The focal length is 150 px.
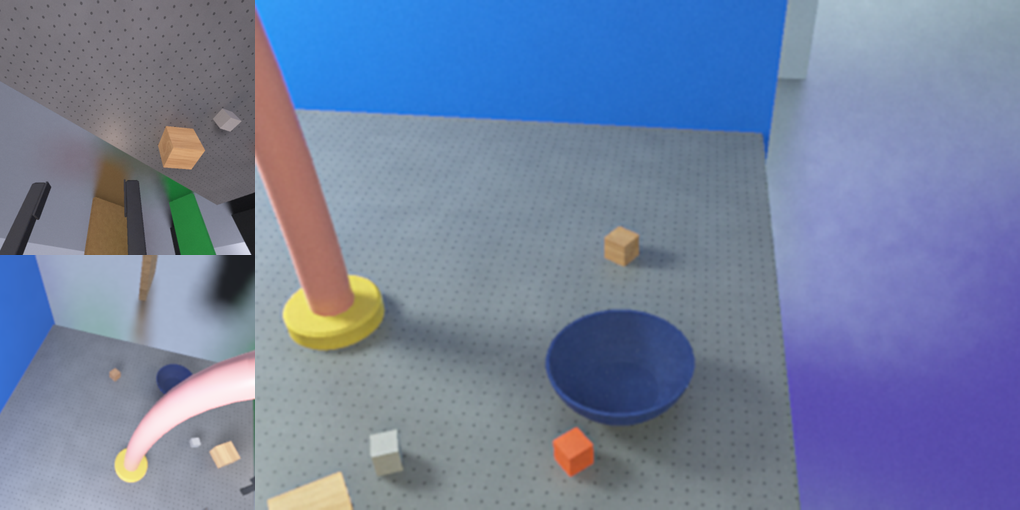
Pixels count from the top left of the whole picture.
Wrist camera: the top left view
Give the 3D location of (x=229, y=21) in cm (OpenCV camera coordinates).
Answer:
(11.0, -11.5, 16.3)

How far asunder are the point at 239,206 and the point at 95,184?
2086 mm

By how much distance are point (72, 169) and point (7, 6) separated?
5.041 feet

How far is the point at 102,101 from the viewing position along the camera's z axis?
0.223m

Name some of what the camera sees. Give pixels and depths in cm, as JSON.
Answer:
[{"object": "block", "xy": [226, 120], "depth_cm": 22.4}]

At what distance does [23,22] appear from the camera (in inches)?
6.23

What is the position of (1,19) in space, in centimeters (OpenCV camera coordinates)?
(-13.5, -11.5, 15.6)

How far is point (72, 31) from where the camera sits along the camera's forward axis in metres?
0.165

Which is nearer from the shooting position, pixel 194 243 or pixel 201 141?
pixel 201 141

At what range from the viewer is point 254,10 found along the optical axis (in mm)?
158

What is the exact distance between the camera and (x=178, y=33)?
0.169m

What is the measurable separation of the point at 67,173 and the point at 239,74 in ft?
5.427

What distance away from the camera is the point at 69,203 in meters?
2.032

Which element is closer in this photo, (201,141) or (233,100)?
(233,100)

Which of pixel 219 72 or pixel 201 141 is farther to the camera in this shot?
pixel 201 141

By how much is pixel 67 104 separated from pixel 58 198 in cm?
211.4

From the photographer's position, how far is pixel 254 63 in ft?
0.635

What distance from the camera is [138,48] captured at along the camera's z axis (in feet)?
0.583
